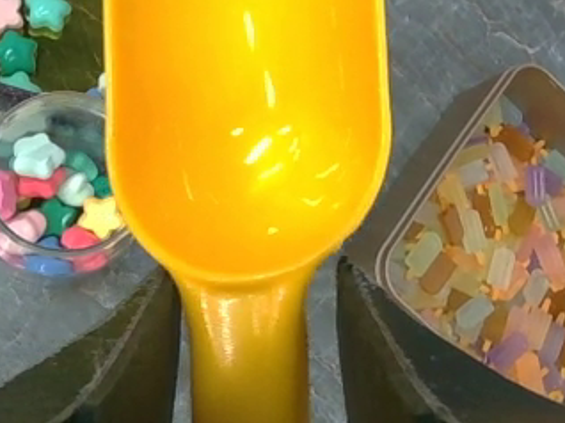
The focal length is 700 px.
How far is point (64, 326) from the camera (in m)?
0.365
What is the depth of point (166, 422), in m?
0.129
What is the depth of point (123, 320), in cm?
11.3
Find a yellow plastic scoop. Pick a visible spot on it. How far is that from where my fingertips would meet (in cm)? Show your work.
Where the fingertips would meet: pixel (259, 283), depth ≈ 14.9 cm
Yellow plastic scoop: pixel (249, 100), depth ≈ 14.8 cm
Ahead = object depth − fingertip depth = 14.8 − 14.9 = -0.1 cm
Right of the fingertips ≈ -0.2 cm
Down from the fingertips ≈ -3.9 cm
Distance = √(ahead² + right² + down²) = √((-0.1)² + (-0.2)² + (-3.9)²) = 3.9 cm
